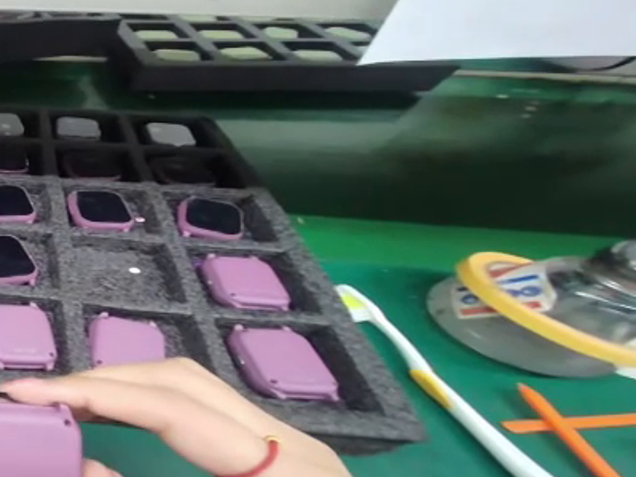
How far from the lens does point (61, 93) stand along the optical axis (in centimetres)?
67.2

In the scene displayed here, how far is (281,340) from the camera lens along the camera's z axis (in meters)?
0.35

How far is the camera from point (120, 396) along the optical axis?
17.0 centimetres

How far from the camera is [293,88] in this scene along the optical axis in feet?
2.31

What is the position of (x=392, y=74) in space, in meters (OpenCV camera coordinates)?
(0.076, -0.227, 0.768)

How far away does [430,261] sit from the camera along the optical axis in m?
0.55

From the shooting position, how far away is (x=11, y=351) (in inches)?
10.03

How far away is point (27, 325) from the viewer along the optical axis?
274 millimetres

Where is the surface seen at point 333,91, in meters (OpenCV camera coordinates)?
(0.030, -0.206, 0.737)

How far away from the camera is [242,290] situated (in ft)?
1.23

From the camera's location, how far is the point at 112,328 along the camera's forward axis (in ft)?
0.99

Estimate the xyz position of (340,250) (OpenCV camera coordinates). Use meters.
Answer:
(0.025, 0.011, 0.516)
